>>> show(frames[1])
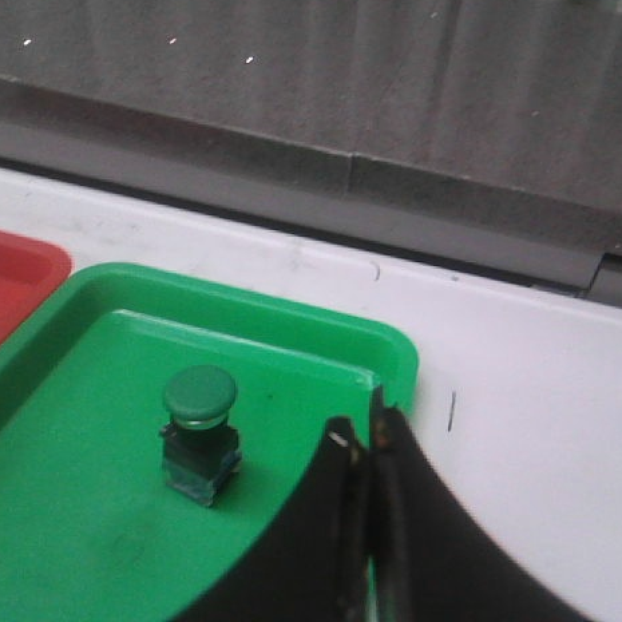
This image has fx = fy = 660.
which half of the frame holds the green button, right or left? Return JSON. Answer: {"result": "left"}
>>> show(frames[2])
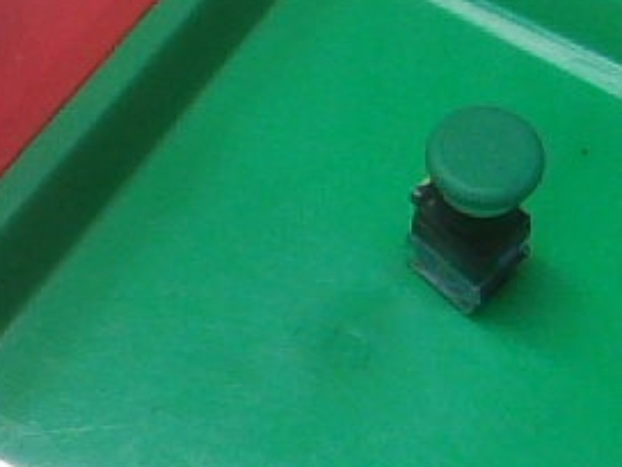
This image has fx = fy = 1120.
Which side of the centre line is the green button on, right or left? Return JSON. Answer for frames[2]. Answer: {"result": "right"}
